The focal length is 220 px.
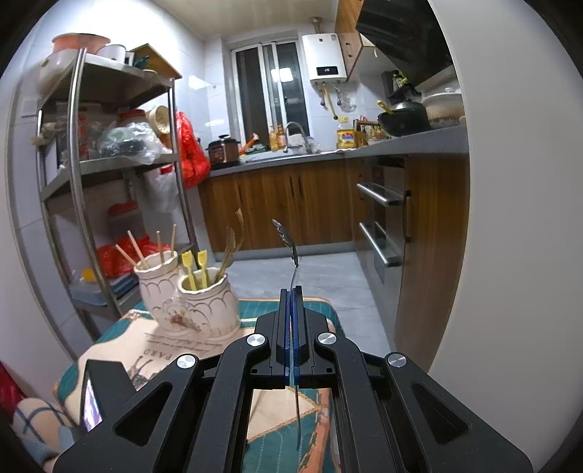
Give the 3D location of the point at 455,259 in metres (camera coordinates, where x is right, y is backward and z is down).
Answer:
(0.299, -0.331, 0.035)

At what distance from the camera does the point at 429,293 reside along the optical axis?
1.464 feet

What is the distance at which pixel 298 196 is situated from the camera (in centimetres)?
165.2

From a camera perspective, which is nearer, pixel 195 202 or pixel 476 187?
pixel 476 187

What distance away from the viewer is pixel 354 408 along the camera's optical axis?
4.6 centimetres

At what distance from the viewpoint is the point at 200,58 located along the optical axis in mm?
1554

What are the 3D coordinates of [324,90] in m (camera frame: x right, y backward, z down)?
(0.315, -1.787, -1.436)

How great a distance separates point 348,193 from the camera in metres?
1.610

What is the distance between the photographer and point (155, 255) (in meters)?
0.349

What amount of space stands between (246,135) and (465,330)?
7.964 ft

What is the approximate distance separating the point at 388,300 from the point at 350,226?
934mm

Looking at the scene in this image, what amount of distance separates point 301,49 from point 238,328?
2555 millimetres

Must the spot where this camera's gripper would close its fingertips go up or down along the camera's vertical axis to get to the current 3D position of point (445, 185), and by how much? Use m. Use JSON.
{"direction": "up", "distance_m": 0.140}

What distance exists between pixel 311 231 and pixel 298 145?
839 mm

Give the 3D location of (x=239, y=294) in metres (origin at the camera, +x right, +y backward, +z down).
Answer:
(-0.338, -1.397, 0.348)

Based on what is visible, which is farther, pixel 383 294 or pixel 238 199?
pixel 238 199

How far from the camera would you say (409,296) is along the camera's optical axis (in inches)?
23.07

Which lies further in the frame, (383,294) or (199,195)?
(199,195)

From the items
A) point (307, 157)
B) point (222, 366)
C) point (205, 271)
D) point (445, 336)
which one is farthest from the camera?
point (307, 157)

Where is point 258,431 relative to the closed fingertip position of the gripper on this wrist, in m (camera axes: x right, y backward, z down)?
(-0.036, -0.040, 0.163)

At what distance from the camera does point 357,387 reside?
54mm

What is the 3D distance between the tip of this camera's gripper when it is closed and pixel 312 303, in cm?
27.2

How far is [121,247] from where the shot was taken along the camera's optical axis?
2.129 ft

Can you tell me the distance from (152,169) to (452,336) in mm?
1209

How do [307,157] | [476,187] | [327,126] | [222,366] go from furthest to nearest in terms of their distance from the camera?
[327,126] → [307,157] → [476,187] → [222,366]

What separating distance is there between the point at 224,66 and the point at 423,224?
2.367 m

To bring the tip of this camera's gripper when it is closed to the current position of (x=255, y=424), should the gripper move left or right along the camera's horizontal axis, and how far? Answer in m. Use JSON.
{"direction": "left", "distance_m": 0.040}
